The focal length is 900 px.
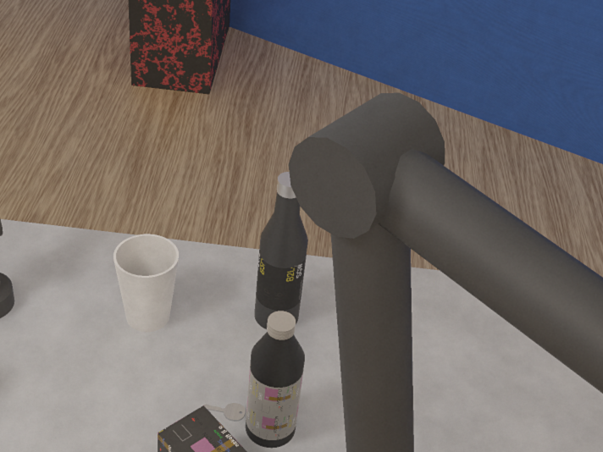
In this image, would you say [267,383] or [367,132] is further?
[267,383]

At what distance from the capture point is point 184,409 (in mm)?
1084

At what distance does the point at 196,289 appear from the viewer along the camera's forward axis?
48.87 inches

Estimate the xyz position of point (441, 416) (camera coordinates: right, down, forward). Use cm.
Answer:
(17.2, 23.4, 111.1)

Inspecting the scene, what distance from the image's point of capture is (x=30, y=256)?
126.2 cm

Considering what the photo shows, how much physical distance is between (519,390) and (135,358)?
1.605ft

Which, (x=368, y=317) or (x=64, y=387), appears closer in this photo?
(x=368, y=317)

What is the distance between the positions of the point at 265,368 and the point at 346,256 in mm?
512

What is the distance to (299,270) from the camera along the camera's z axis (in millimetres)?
1136

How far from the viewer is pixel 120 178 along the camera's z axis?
2.918 metres

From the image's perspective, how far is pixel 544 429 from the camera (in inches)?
43.72

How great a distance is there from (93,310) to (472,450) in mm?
517

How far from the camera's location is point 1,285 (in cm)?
116.6

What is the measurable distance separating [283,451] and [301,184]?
65.0 centimetres

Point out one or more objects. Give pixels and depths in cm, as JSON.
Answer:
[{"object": "key", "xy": [229, 410], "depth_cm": 108.5}, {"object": "bottle", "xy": [274, 383], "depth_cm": 97.9}, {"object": "cup", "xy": [146, 291], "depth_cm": 111.4}]

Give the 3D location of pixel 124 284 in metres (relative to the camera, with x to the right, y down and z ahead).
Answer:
(-0.220, 0.073, 1.118)

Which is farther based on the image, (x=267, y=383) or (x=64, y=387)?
(x=64, y=387)

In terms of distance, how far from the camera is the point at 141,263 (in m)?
1.175
